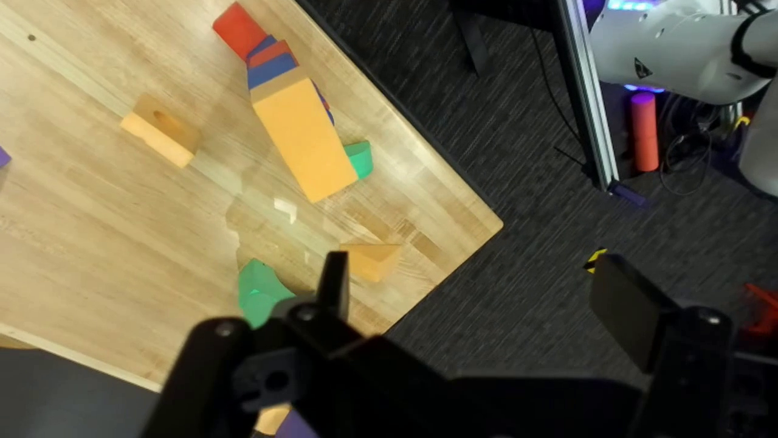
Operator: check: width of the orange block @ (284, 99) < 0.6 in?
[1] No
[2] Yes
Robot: [1]
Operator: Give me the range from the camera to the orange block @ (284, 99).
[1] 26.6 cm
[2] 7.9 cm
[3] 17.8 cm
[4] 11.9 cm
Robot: [1]
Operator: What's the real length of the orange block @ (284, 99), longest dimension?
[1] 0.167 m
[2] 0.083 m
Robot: [2]
